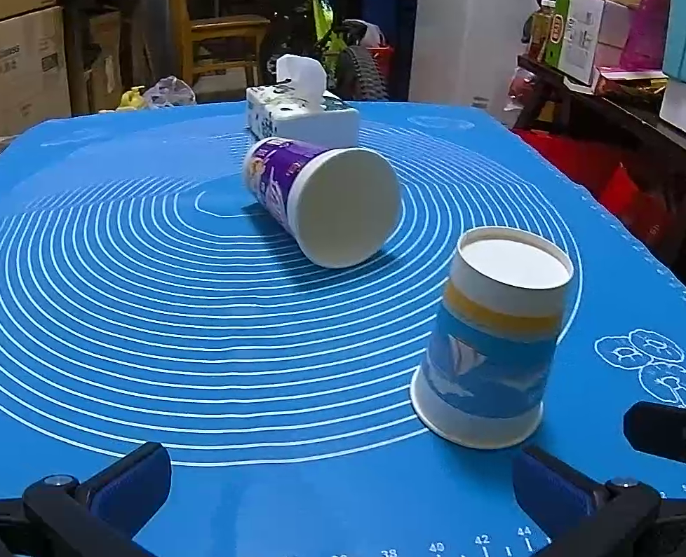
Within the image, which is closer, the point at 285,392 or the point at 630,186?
the point at 285,392

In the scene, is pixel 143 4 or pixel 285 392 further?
pixel 143 4

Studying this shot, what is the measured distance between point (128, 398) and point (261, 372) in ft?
0.23

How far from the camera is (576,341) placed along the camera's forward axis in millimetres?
297

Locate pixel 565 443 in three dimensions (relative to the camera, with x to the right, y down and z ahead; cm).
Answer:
(10.9, 7.9, 23.1)

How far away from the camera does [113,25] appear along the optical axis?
1562 millimetres

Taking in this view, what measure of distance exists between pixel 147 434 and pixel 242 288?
12.6cm

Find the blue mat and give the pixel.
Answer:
(177, 496)

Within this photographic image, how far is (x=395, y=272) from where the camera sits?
1.155ft

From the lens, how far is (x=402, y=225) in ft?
1.34

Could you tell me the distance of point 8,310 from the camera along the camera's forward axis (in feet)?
0.98

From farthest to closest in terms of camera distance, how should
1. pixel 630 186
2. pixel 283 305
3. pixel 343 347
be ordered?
pixel 630 186
pixel 283 305
pixel 343 347

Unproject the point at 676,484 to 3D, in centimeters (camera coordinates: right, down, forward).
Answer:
(16.5, 9.8, 20.5)

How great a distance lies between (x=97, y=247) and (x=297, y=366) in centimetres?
20.1

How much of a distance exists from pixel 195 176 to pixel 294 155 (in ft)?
0.55

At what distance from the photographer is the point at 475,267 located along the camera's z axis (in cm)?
20.0

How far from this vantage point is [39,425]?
8.75 inches

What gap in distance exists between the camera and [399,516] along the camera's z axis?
0.20m
